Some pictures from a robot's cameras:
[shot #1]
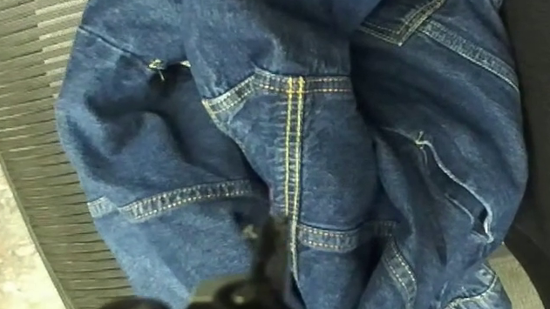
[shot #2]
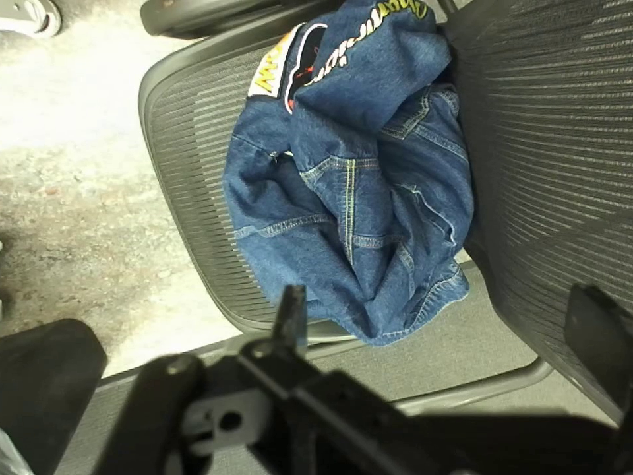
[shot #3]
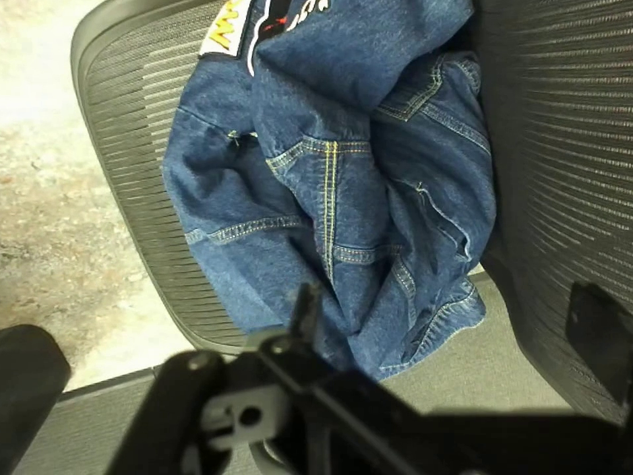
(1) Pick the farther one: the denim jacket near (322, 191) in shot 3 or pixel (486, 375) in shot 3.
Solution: I'd go with pixel (486, 375) in shot 3.
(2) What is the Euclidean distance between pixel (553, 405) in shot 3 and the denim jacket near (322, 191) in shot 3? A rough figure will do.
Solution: 113 centimetres
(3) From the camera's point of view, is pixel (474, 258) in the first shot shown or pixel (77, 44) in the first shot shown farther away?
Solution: Pixel (474, 258) in the first shot shown is further away.
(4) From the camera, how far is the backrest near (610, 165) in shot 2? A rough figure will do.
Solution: 39 centimetres or so.
